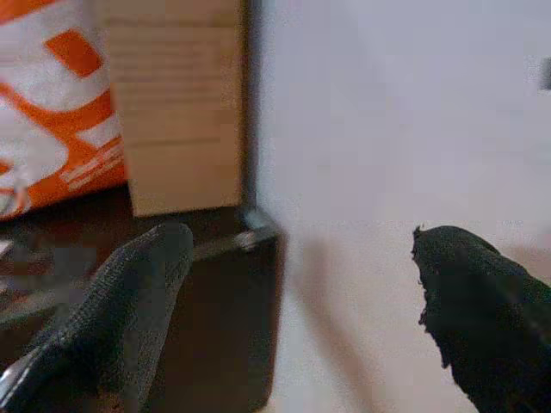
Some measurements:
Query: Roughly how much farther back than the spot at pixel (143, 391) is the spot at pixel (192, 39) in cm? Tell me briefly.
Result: 36.4 centimeters more distance.
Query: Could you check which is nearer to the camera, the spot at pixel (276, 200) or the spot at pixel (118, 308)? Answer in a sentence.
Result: The spot at pixel (118, 308) is closer to the camera.
